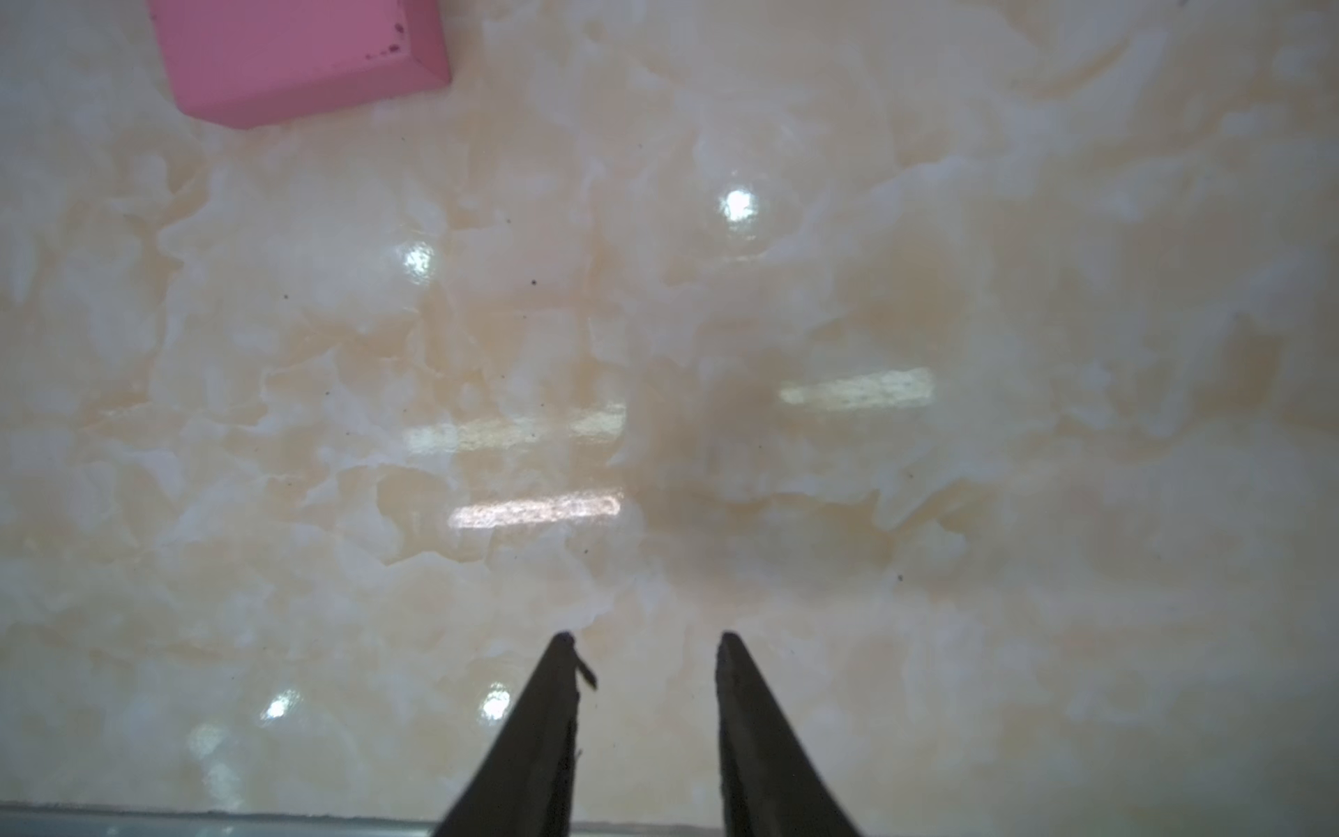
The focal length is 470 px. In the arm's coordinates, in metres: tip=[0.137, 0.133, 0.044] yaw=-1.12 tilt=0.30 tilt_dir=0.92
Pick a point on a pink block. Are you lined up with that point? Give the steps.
Pink block: pixel (262, 62)
Spot straight below the gripper: (677, 570)
Error right in the image ~ -0.094 m
Error up in the image ~ 0.118 m
Image right, in the arm's axes = (cos(yaw), sin(yaw)) = (cos(-1.12), sin(-1.12)) = (0.436, -0.900)
Image up, in the arm's axes = (-sin(yaw), cos(yaw)) = (0.900, 0.436)
Move = error right * image right + error up * image up = -0.094 * (0.436, -0.900) + 0.118 * (0.900, 0.436) = (0.065, 0.136) m
Goal = tip + move = (0.137, 0.133) + (0.065, 0.136) = (0.202, 0.269) m
Distance to move = sqrt(0.065**2 + 0.136**2) = 0.151 m
Lined up (within 0.02 m)? 0.151 >= 0.02, so no
